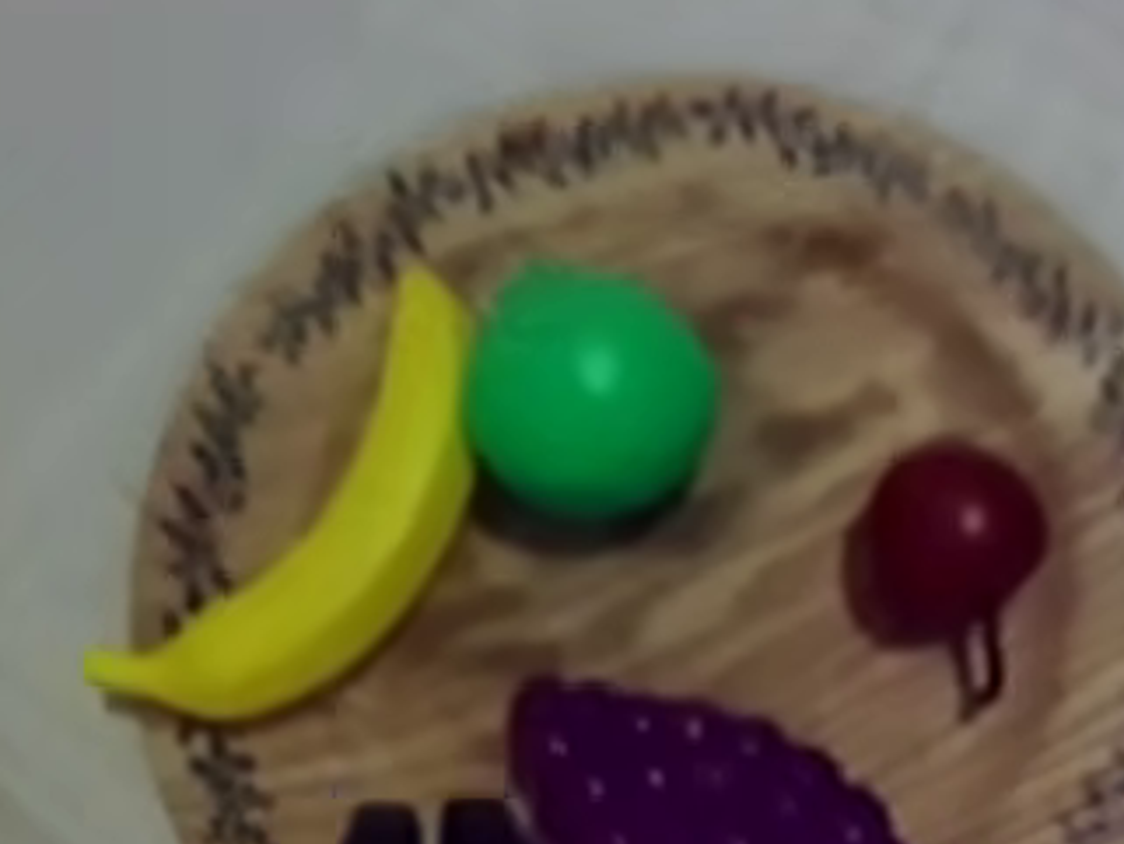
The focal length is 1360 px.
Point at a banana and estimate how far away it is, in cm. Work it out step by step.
Location: (288, 632)
Edges: (181, 712), (464, 369)
Size in pixels = √((464 − 181)² + (712 − 369)²) = 445 px
True size ≈ 12.5 cm
Distance from the camera = focal length × true size / size in pixels = 1360 × 12.5 / 445 = 38.2 cm
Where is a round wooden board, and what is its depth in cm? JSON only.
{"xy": [912, 316], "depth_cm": 38.6}
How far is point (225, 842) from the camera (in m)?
0.385
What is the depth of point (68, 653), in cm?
42.4
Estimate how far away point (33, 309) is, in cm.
46.3
